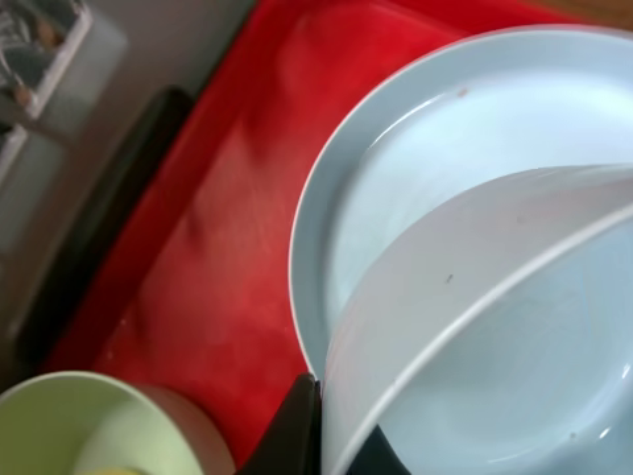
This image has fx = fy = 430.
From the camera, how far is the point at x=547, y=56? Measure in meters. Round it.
Around 0.17 meters.
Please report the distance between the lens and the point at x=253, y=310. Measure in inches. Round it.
Around 8 inches.
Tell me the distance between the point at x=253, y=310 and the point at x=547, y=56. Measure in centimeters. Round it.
Just about 16 centimeters.
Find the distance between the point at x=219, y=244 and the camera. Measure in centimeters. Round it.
Estimated at 20 centimeters.
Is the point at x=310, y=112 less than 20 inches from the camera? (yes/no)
yes
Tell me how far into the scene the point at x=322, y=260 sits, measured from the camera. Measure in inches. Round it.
7 inches.
